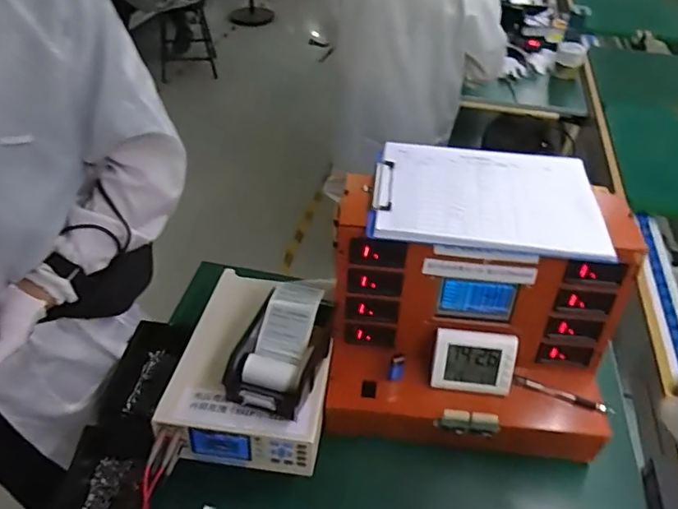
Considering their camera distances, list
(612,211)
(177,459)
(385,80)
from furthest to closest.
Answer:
(385,80), (612,211), (177,459)

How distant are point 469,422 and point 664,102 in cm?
154.0

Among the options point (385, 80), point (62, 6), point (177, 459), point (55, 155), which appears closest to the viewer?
point (62, 6)

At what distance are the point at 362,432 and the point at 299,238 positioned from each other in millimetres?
1515

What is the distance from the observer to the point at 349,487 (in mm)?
789

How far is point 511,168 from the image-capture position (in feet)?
2.55

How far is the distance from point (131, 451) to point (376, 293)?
434mm

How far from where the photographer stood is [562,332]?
2.464 feet

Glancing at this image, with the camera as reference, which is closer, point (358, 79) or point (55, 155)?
point (55, 155)

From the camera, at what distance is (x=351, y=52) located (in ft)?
4.97

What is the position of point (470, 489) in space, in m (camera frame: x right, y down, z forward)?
(0.204, 0.365, 0.804)

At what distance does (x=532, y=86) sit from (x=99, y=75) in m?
1.62

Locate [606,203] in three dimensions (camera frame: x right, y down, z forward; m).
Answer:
(0.617, -0.117, 1.192)

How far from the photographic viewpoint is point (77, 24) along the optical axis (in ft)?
1.88

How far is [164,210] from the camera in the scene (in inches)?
29.30

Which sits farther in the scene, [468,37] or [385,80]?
[385,80]

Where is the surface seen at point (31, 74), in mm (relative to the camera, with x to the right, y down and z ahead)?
(-327, -191, 550)

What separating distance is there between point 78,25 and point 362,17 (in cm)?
98.3

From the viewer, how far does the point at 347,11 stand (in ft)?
4.63

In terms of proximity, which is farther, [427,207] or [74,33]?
[427,207]

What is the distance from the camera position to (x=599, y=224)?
26.58 inches

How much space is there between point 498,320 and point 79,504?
2.057 feet

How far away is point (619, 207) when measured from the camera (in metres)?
1.19
